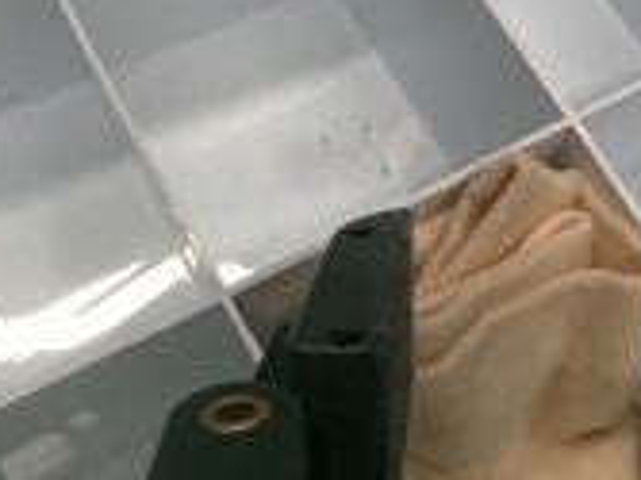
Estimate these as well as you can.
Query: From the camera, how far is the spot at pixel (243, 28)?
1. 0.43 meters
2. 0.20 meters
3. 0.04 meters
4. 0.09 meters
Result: 2. 0.20 meters
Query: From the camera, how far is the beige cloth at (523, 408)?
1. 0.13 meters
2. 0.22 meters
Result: 1. 0.13 meters
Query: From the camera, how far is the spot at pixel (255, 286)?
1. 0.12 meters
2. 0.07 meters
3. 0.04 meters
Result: 1. 0.12 meters
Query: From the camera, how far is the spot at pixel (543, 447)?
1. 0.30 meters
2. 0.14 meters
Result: 2. 0.14 meters
